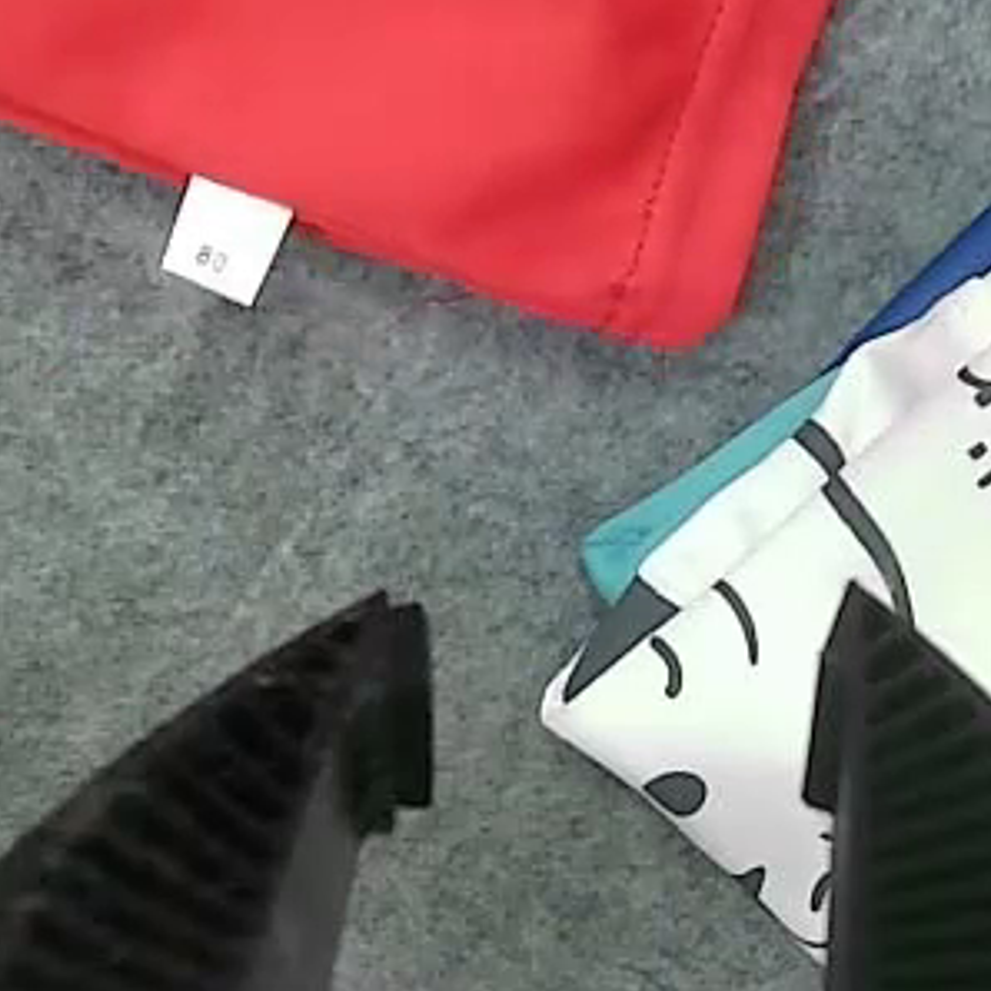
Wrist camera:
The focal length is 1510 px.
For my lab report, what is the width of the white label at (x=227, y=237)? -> ~1.5 cm
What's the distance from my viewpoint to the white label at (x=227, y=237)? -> ~22.7 cm
